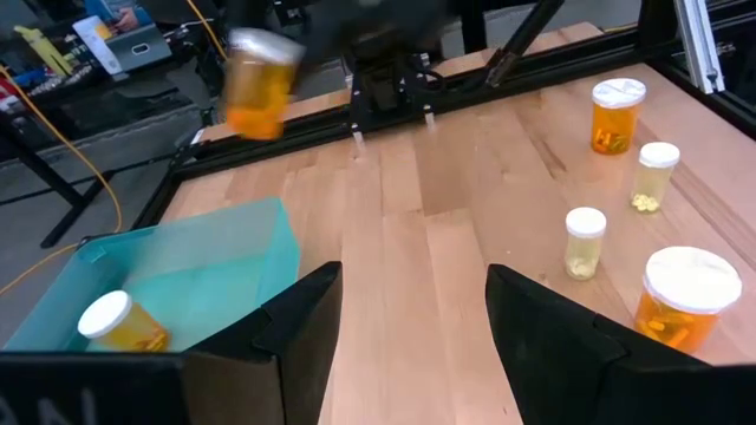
Query: Is the white cap at (691, 279) located at the right of the gripper, in this picture? Yes or no?
Result: Yes.
Query: gripper to the small medicine bottle at (586, 218): go left or go right?
Result: right
Query: Project the fingertip-to-white cap at (691, 279) vector onto the approach axis: how long is it (mm)? Leave out the unit.
Result: 102
Query: How far forward, along the gripper's axis, is the small medicine bottle at (586, 218) from the tips of the jaws (mm)? Leave out the unit.
Result: 169
